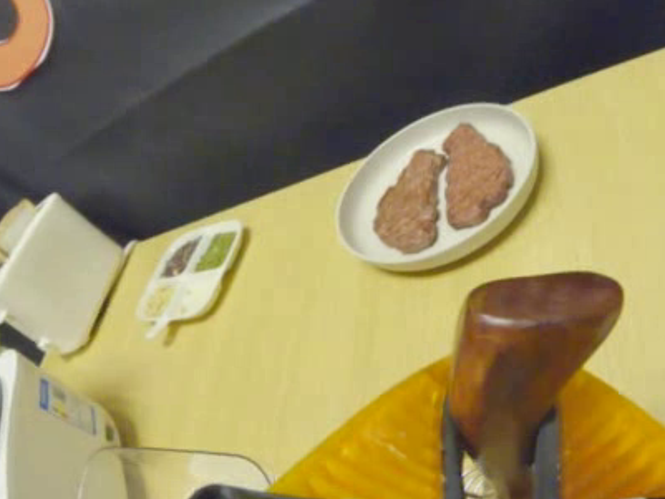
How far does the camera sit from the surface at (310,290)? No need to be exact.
about 50 centimetres
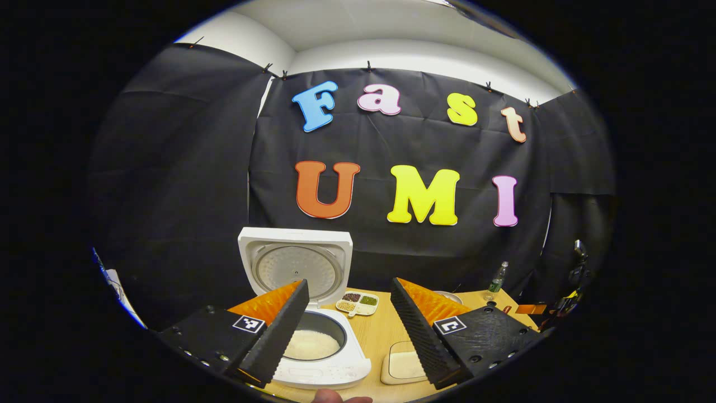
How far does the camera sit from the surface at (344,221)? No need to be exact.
about 79 centimetres
